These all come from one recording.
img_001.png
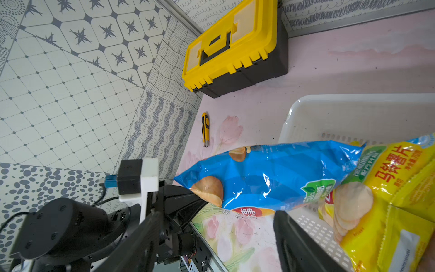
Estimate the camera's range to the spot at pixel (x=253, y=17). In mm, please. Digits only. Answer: 382
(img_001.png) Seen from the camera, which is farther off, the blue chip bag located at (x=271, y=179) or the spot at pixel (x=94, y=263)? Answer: spot at pixel (x=94, y=263)
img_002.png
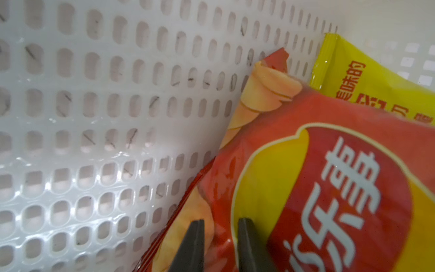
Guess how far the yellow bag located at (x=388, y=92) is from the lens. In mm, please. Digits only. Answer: 144
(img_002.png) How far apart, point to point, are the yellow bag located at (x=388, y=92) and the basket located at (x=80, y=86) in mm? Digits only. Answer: 180
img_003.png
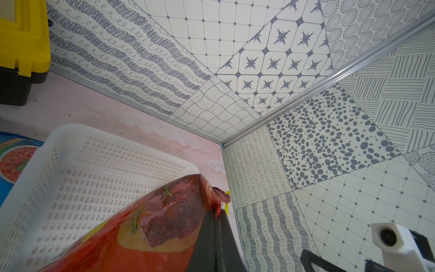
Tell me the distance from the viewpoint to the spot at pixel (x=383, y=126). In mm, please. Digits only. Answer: 507
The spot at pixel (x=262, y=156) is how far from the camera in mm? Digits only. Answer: 766
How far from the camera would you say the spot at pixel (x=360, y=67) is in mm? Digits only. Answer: 598
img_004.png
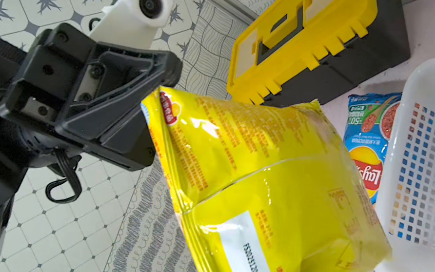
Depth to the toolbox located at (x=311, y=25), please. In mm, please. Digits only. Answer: 511
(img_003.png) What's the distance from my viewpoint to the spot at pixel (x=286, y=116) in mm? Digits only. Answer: 748
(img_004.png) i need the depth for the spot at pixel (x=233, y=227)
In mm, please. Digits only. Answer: 181
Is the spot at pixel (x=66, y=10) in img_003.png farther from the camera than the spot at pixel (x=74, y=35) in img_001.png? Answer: no
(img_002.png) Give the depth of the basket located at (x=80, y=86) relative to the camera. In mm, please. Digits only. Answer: 92
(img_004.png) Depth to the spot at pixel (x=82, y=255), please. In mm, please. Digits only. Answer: 727
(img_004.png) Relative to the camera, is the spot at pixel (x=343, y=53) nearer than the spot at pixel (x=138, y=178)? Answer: yes
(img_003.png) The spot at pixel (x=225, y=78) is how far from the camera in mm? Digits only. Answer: 561
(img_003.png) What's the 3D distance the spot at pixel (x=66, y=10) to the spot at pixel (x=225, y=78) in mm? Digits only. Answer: 435
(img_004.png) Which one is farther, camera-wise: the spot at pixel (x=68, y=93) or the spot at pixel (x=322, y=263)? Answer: spot at pixel (x=68, y=93)
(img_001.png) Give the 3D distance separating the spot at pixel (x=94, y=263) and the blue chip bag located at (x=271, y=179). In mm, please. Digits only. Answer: 289
